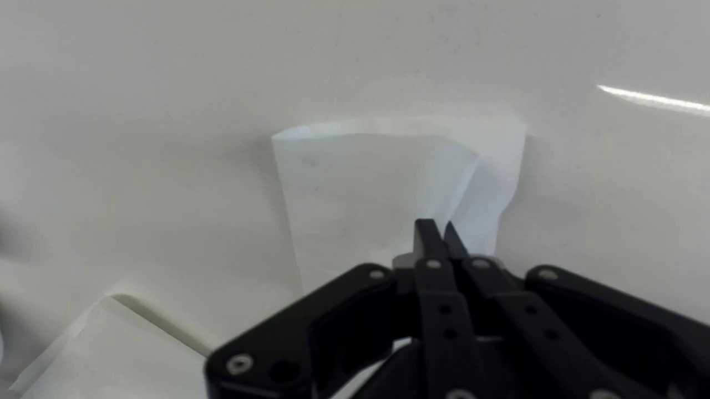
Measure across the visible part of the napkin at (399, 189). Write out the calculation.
Actual span: about 12.5 cm
Edges: (287, 213), (521, 164)
Span in pixels = sqrt((521 - 287)^2 + (213 - 164)^2) = 239 px
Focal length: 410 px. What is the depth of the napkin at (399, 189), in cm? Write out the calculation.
Distance from the camera = focal length * actual span / span in pixels = 410 * 12.5 / 239 = 21.4 cm
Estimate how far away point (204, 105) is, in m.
0.207
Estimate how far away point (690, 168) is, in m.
0.188
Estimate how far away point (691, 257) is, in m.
0.206
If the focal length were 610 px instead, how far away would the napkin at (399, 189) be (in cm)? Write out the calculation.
Distance from the camera = focal length * actual span / span in pixels = 610 * 12.5 / 239 = 31.9 cm
